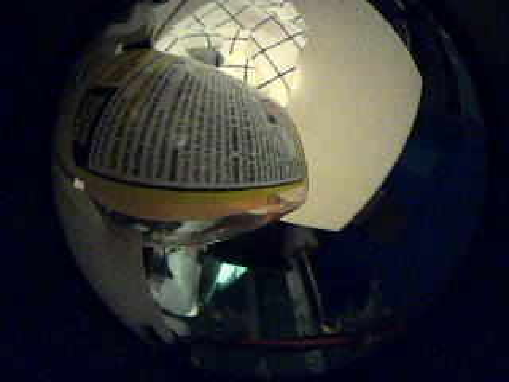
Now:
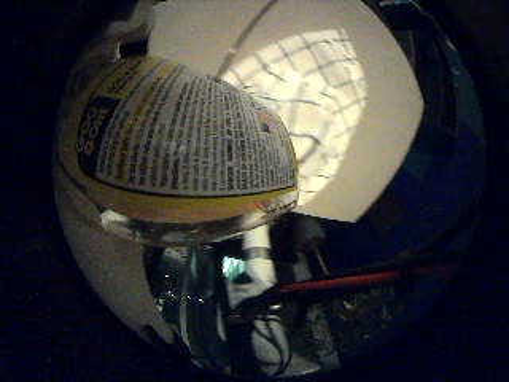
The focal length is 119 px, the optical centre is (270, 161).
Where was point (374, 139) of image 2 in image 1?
[347, 102]
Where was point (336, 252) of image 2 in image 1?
[330, 261]
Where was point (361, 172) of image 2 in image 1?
[334, 154]
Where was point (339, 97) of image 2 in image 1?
[262, 42]
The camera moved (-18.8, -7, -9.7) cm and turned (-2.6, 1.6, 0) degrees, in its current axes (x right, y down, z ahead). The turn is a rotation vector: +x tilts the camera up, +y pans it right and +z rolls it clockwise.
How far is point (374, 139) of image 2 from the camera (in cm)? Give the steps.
Match in image 1: (347, 102)
Lens distortion: too large to triangulate
Estimated depth ≈ 32.2 cm
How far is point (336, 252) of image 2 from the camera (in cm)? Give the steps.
Match in image 1: (330, 261)
Lens distortion: too large to triangulate
Estimated depth ≈ 113.5 cm
